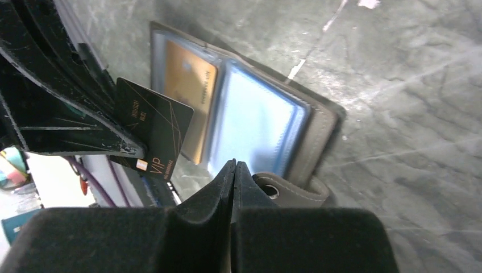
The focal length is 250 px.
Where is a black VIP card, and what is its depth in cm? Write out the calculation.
Pixel: (154, 116)
Edges: (116, 119), (182, 143)
Size in the image = √((182 − 116)² + (143 − 119)²) = 70 px
Physical size ≈ 5.0 cm
Depth = focal length × physical size ÷ size in the image = 250 × 5.0 ÷ 70 = 17.9 cm
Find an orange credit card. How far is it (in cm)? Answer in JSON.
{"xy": [190, 79], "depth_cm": 17.7}
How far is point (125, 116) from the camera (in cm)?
17.7
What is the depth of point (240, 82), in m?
0.149
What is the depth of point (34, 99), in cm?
16.6
